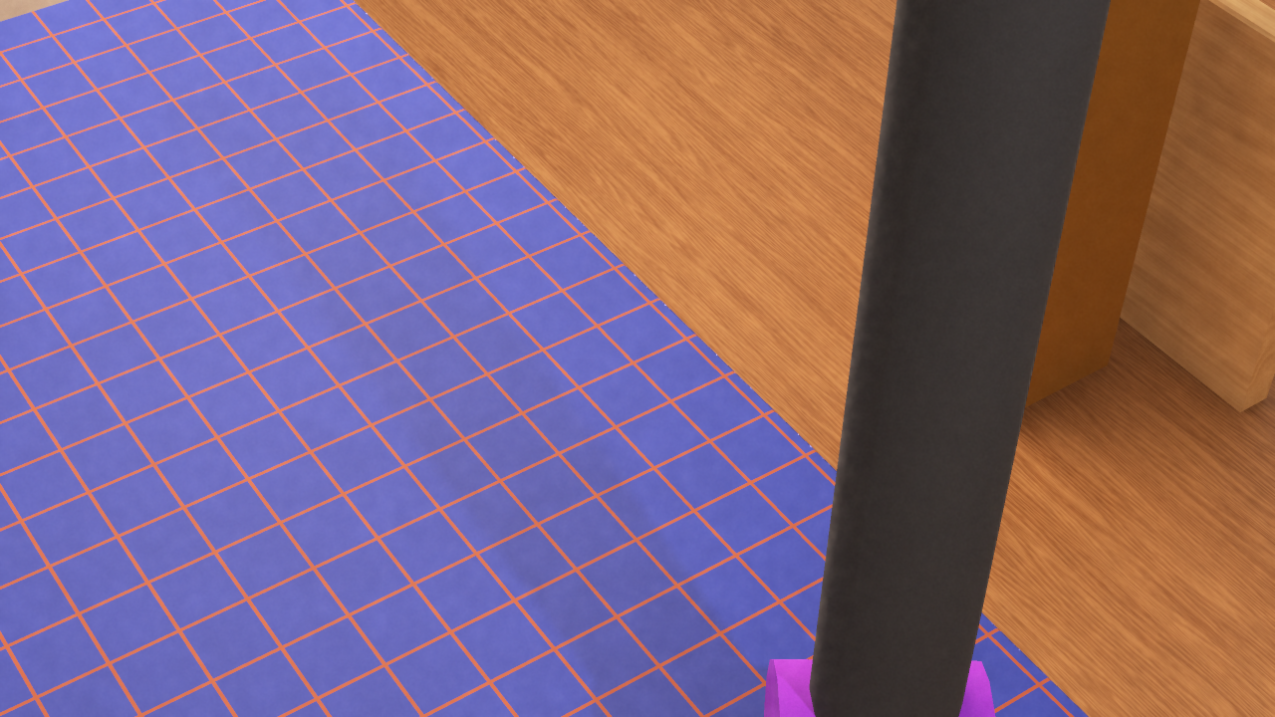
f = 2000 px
depth of the spot at pixel 747,701: 1.073 m
direct distance the spot at pixel 480,48–the spot at pixel 1121,208: 1.129 m
3D dist the spot at pixel 1130,50 to the spot at pixel 976,577: 1.539 m
depth reading for the spot at pixel 950,219: 0.652 m
the spot at pixel 1130,50 distance to camera: 2.201 m
the spot at pixel 1009,305 depth: 0.678 m
dist the spot at pixel 1009,305 to the spot at pixel 950,219: 0.045 m
